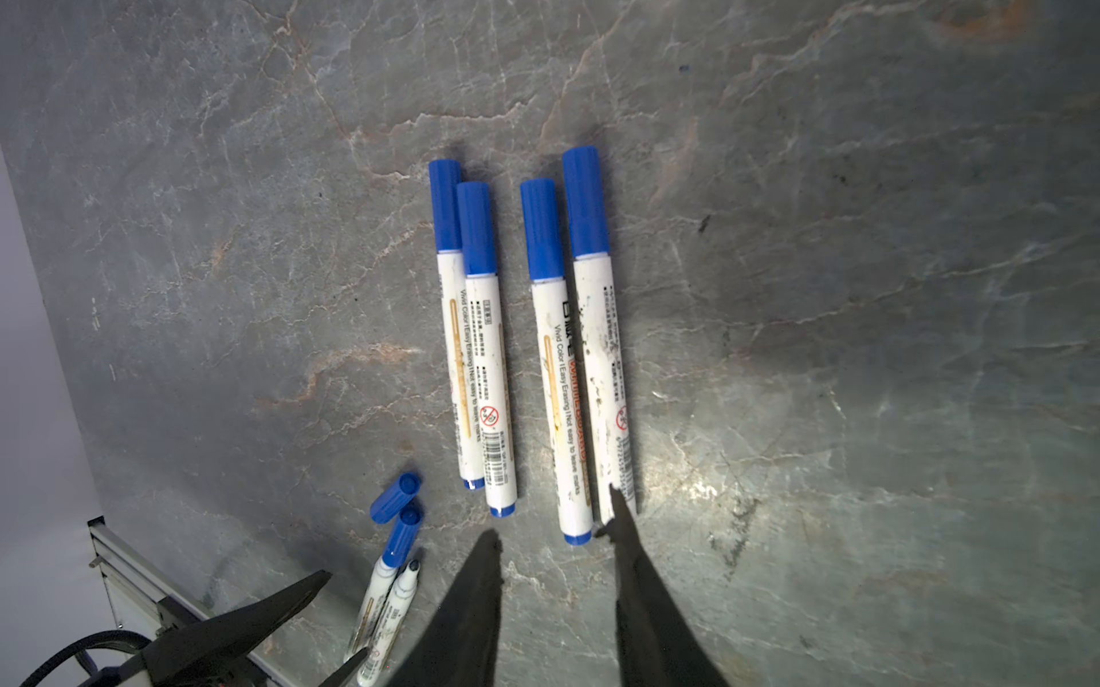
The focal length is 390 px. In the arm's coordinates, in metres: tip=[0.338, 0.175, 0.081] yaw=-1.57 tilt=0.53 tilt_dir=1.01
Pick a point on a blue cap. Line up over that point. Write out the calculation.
Blue cap: pixel (475, 210)
Going straight down, the gripper lands at: (619, 446)
Error right in the image ≈ -0.061 m
Error up in the image ≈ 0.082 m
Image right, in the arm's axes = (cos(yaw), sin(yaw)) = (cos(-1.57), sin(-1.57)) = (0.001, -1.000)
Image up, in the arm's axes = (-sin(yaw), cos(yaw)) = (1.000, 0.001)
Move = error right × image right + error up × image up = -0.061 × (0.001, -1.000) + 0.082 × (1.000, 0.001) = (0.082, 0.061) m
Goal = tip + move = (0.338, 0.175) + (0.082, 0.061) = (0.420, 0.236) m
Distance to move = √(0.082² + 0.061²) = 0.102 m
Lined up to begin with (within 0.02 m)? 0.102 ≥ 0.02, so no
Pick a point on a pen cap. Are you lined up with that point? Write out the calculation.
Pen cap: pixel (403, 490)
Going straight down, the gripper lands at: (619, 446)
Error right in the image ≈ -0.118 m
Error up in the image ≈ -0.050 m
Image right, in the arm's axes = (cos(yaw), sin(yaw)) = (cos(-1.57), sin(-1.57)) = (0.001, -1.000)
Image up, in the arm's axes = (-sin(yaw), cos(yaw)) = (1.000, 0.001)
Move = error right × image right + error up × image up = -0.118 × (0.001, -1.000) + (-0.050) × (1.000, 0.001) = (-0.050, 0.118) m
Goal = tip + move = (0.338, 0.175) + (-0.050, 0.118) = (0.288, 0.293) m
Distance to move = √((-0.050)² + 0.118²) = 0.128 m
Lined up (within 0.02 m)? 0.128 ≥ 0.02, so no
